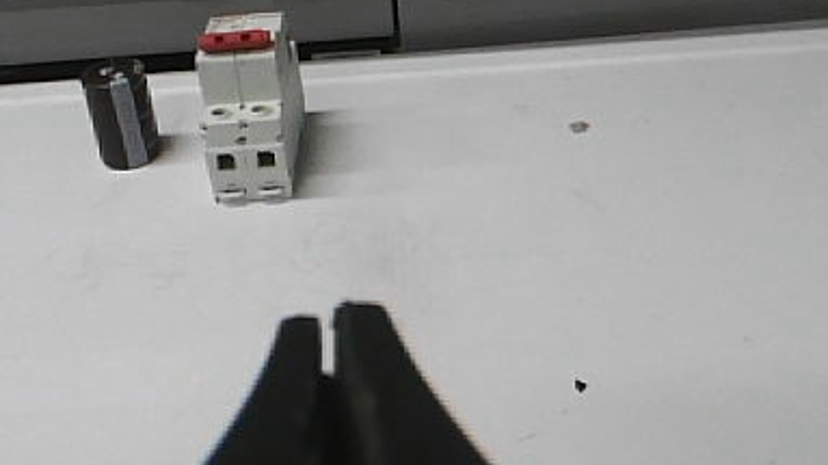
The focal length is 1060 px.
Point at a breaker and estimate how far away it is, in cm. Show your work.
Location: (249, 63)
Edges: (245, 14), (259, 199)
Span in pixels = √((259 − 245)² + (199 − 14)²) = 186 px
Actual span ≈ 8.4 cm
Depth = focal length × actual span ÷ span in pixels = 1060 × 8.4 ÷ 186 = 47.9 cm
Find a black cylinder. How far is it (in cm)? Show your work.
Location: (115, 85)
Edges: (110, 61), (134, 168)
Span in pixels = √((134 − 110)² + (168 − 61)²) = 110 px
Actual span ≈ 5.2 cm
Depth = focal length × actual span ÷ span in pixels = 1060 × 5.2 ÷ 110 = 50.1 cm
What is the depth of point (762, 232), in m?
0.411
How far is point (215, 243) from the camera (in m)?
0.445
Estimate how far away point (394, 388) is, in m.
0.094
